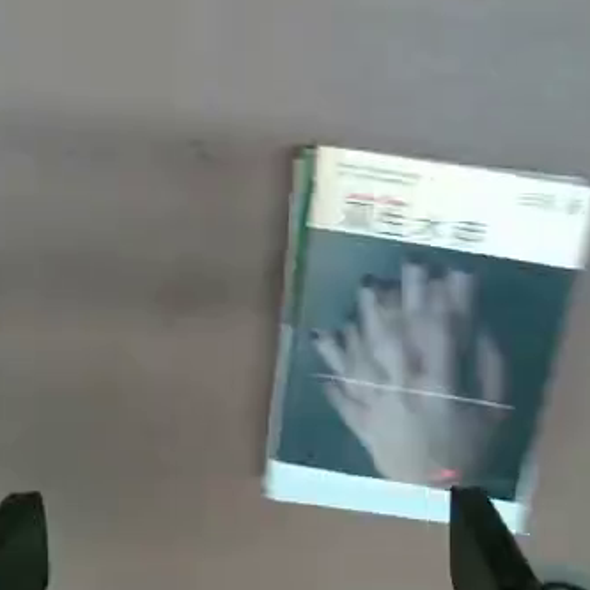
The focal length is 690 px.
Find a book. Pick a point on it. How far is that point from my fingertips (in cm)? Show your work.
Where the fingertips would meet: at (253, 493), depth ≈ 15.6 cm
Book: at (433, 271), depth ≈ 42.2 cm
Ahead = object depth - fingertip depth = 42.2 - 15.6 = 26.6 cm
Right of the fingertips ≈ 9.6 cm
Down from the fingertips ≈ -4.3 cm
Total distance = √(ahead² + right² + down²) = √(26.6² + 9.6² + (-4.3)²) = 28.6 cm
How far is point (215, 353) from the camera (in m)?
0.49
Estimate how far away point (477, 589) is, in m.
0.12
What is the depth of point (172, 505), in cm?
51.9
